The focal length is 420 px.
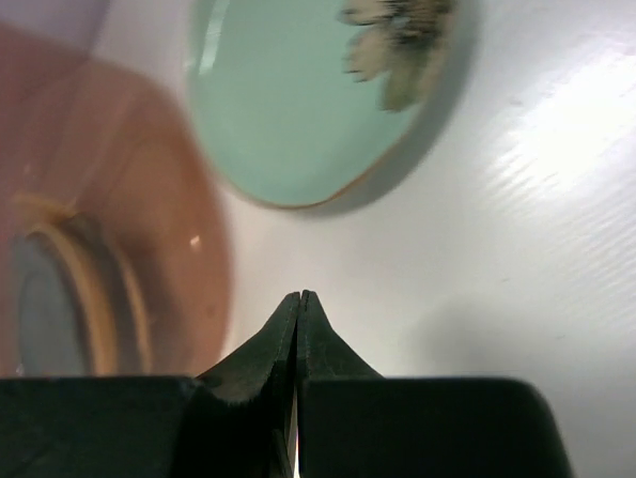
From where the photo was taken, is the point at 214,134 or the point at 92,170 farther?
the point at 92,170

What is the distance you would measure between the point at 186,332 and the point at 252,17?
8.95 inches

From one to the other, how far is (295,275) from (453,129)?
130 mm

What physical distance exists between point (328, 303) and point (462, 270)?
0.280 feet

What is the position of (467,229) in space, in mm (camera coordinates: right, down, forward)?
(73, -5, 207)

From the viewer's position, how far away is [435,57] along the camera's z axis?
0.20 m

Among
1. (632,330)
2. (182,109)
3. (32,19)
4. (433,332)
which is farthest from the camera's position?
(32,19)

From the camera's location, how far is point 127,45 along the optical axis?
0.39 metres

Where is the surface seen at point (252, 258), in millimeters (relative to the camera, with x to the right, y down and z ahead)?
(-46, 14, 298)

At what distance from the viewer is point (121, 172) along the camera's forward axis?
39.9 centimetres

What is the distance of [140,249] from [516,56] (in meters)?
0.32

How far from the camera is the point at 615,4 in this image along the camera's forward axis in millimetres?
169

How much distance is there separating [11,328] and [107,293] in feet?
0.50

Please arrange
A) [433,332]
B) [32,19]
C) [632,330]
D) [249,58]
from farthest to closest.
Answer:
[32,19] → [249,58] → [433,332] → [632,330]

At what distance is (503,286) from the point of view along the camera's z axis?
0.647ft

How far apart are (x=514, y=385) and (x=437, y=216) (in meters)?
0.19

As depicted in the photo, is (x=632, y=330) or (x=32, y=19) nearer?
(x=632, y=330)

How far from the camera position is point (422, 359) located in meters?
0.22

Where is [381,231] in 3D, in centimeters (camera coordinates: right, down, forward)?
(3.5, -0.4, 23.6)

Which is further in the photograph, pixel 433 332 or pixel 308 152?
pixel 308 152

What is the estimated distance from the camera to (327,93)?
9.63 inches

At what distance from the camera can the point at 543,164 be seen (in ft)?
0.61

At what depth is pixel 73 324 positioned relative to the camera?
305 mm
